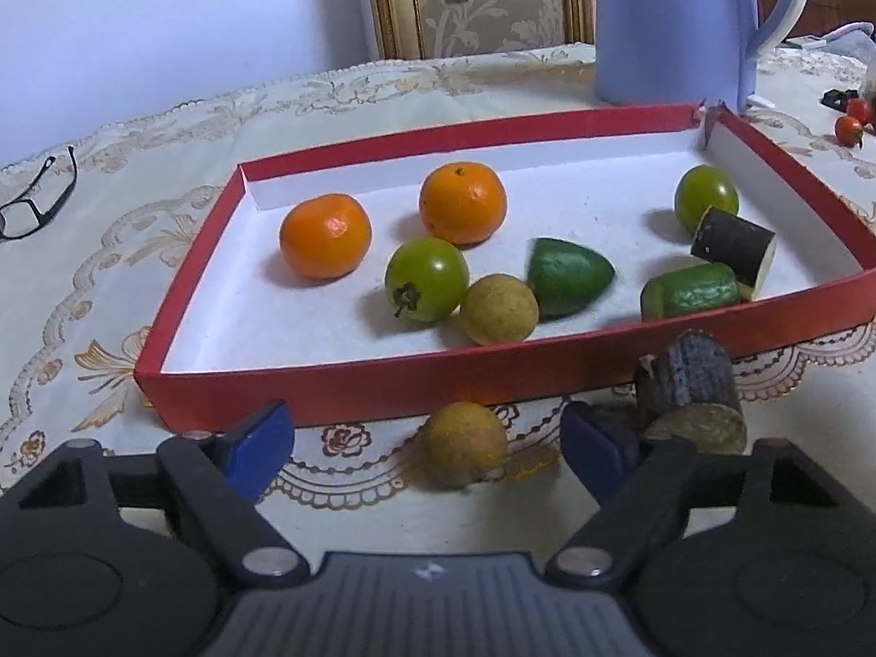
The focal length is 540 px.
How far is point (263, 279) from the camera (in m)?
0.264
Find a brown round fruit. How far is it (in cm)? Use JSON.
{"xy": [462, 443], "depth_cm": 15.0}
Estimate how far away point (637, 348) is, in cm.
16.2
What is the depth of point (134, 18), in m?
0.740
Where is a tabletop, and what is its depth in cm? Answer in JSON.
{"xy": [874, 399], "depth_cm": 15.1}
